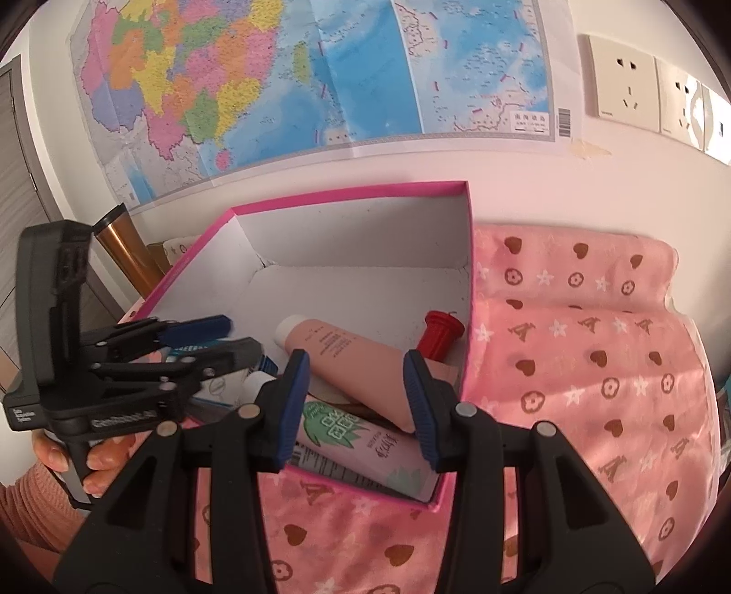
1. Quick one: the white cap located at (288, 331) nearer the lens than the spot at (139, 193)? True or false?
True.
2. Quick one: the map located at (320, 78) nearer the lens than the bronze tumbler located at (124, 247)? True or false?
True.
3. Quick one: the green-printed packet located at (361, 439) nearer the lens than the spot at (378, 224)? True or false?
True.
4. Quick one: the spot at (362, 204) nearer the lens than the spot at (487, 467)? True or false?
False.
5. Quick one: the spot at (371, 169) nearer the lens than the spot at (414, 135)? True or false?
False.
